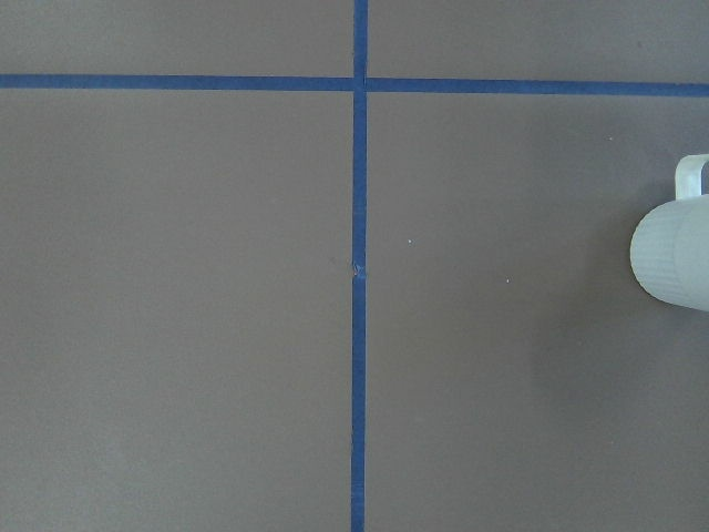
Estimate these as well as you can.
**Say the depth of the surface at (236, 267). [mm] A rough figure will do. Number only.**
373

**how far away is the surface at (399, 123) from the camera in this shot
[mm] A rough figure will do. Number only.**
373

**What's the distance to the surface at (326, 361) from the camera position? [mm] A rough figure will do. Number only.**
378

**Quick one: depth of the surface at (688, 198)? [mm] A rough figure will do. Number only.**
350

**camera to the surface at (111, 293) distance pls
[mm] A rough figure will do. Number only.**
372

**distance from camera to the surface at (606, 470)? [mm] A rough figure will do. Number only.**
386

**Camera distance of the surface at (656, 458)? [mm] A rough figure will do. Number only.**
386

